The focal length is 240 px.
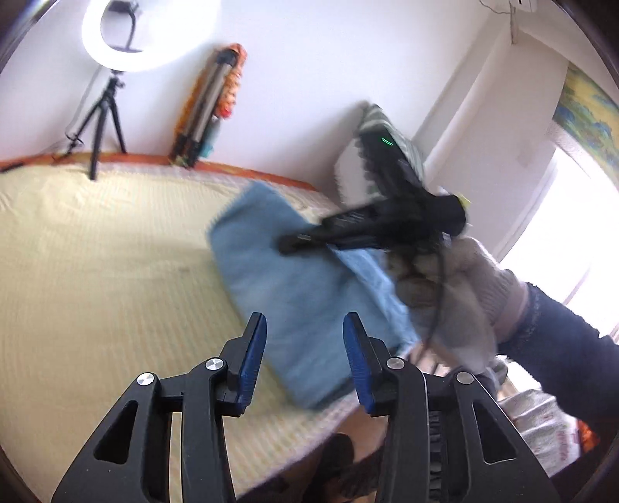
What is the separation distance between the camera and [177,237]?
30.7 cm

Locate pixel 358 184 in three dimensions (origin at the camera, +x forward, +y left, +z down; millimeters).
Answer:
(799, -186, -252)

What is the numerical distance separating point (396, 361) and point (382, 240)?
126mm

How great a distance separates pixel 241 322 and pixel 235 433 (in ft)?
0.416

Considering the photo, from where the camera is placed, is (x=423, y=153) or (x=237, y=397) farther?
(x=423, y=153)

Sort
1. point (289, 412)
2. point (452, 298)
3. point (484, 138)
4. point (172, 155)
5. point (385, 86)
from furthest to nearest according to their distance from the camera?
point (484, 138) → point (385, 86) → point (172, 155) → point (289, 412) → point (452, 298)

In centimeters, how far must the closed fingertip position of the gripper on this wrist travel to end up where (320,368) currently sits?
10.8

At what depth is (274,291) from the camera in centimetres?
23.8

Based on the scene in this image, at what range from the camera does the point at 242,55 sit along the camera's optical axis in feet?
1.229

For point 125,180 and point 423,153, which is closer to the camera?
point 125,180

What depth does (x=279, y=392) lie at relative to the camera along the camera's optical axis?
0.213m

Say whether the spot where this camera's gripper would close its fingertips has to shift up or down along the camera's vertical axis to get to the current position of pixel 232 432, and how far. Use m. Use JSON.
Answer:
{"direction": "down", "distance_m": 0.116}

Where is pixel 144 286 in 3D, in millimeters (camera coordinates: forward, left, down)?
(218, 178, 33)

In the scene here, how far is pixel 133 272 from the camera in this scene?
0.221 meters

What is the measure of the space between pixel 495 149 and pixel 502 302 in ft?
5.145

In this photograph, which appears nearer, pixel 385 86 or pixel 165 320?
pixel 165 320

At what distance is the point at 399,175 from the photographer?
175 millimetres

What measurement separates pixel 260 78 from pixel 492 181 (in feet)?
4.793

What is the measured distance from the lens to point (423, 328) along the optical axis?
0.187 m

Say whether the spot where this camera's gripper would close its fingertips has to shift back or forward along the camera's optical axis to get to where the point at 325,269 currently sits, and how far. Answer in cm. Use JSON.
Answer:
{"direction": "forward", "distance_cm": 10.3}

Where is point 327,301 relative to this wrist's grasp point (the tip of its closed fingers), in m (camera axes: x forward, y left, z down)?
(0.095, -0.021, 0.009)

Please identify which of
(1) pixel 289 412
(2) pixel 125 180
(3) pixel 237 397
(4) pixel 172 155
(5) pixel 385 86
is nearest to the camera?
(3) pixel 237 397

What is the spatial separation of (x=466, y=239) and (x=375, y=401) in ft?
0.553

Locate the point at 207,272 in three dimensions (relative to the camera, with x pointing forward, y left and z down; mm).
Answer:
(289, 126, 21)

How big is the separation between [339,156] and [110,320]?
0.843m

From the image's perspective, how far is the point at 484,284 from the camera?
0.164m

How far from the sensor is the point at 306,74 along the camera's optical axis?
545mm
